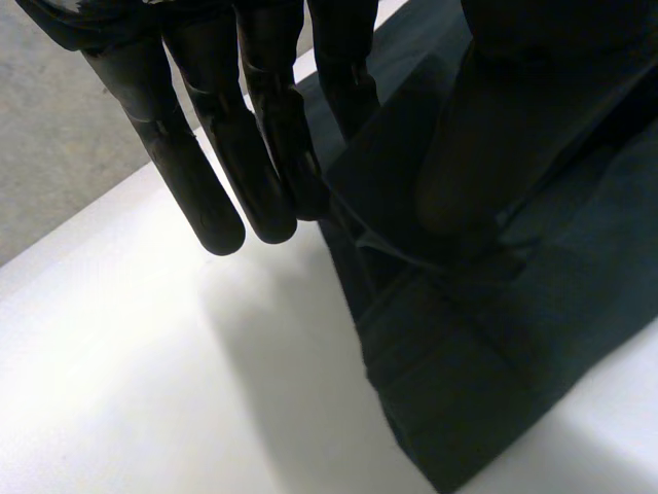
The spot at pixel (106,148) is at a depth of 21 inches.
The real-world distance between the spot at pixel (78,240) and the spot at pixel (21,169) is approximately 6 inches.
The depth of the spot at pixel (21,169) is 19 inches.
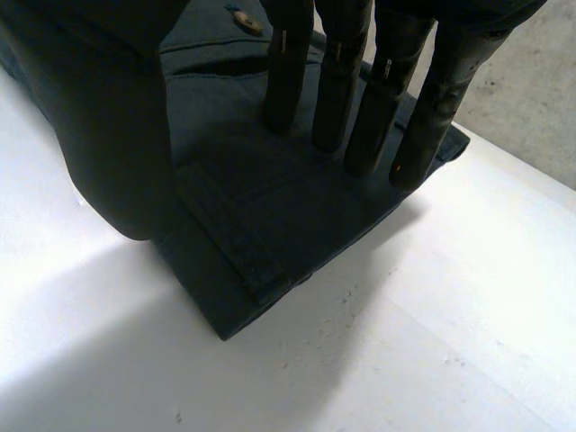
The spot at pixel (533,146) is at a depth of 22 inches.
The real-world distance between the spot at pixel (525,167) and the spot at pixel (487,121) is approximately 4 inches.
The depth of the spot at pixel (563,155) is 21 inches.
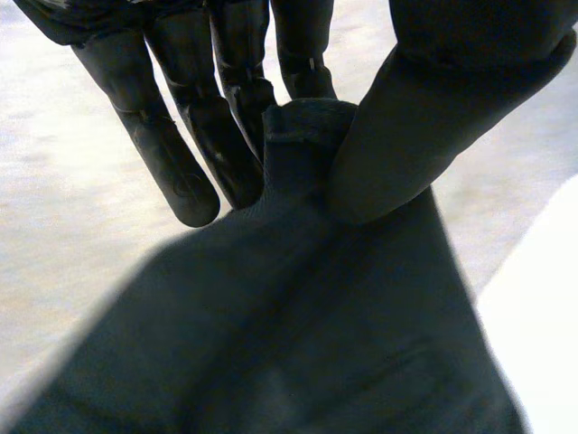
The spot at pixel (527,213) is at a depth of 30 inches.
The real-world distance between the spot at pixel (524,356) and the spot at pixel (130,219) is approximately 26 inches.
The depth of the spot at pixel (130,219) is 25 inches.
